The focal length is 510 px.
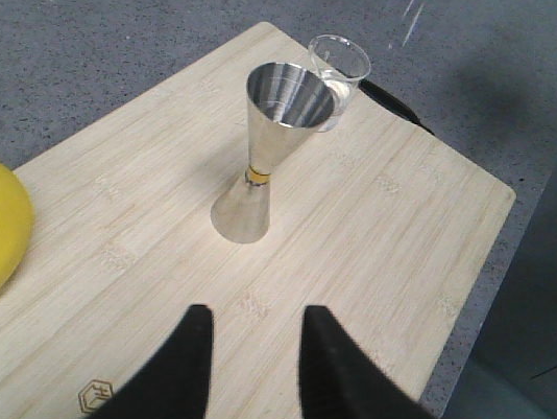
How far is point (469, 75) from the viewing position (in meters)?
0.570

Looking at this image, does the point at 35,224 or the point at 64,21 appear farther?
the point at 64,21

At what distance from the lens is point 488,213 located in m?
0.430

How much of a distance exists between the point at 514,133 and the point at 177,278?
0.393 m

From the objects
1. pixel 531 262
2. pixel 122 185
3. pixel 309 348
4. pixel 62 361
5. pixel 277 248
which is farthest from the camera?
pixel 531 262

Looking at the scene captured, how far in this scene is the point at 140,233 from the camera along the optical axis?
12.42 inches

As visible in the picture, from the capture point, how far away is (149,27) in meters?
0.458

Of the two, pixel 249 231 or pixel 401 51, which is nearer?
pixel 249 231

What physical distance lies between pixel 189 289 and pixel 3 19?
0.926ft

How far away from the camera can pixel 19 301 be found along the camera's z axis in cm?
26.5

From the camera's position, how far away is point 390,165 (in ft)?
1.396

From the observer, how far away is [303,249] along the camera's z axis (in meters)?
0.358

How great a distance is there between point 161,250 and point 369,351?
145 mm

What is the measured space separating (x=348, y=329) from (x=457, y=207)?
0.513 feet

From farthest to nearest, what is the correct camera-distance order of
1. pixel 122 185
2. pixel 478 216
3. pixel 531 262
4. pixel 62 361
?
1. pixel 531 262
2. pixel 478 216
3. pixel 122 185
4. pixel 62 361

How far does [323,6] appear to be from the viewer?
22.23 inches

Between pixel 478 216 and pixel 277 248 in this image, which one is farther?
pixel 478 216

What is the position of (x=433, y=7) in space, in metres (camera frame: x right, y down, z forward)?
(0.189, -0.246, 0.634)

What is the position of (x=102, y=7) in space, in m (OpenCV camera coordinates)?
(-0.158, -0.181, 0.455)

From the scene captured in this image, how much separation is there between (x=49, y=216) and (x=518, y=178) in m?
0.412

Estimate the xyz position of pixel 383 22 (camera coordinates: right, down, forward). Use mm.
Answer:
(118, -210, 582)

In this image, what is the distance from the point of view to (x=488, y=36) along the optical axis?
63.3 centimetres

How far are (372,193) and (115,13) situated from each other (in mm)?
279
